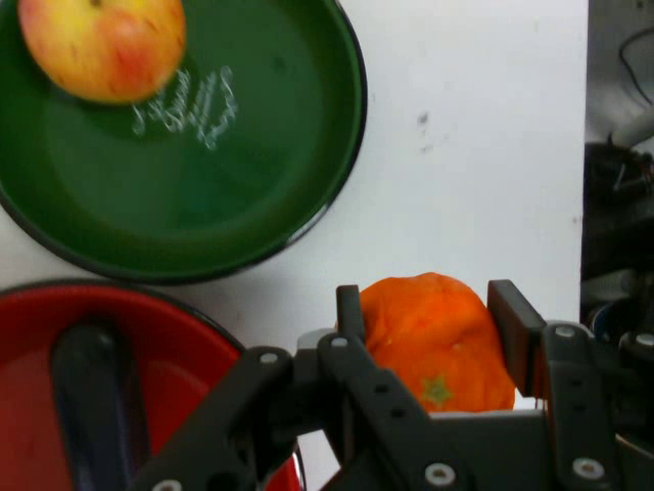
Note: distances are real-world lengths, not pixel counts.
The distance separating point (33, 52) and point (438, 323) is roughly 26.3 centimetres.
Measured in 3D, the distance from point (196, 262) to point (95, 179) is 8.3 centimetres.
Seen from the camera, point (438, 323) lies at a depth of 17.6 centimetres.
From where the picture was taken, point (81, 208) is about 35.9 centimetres away.
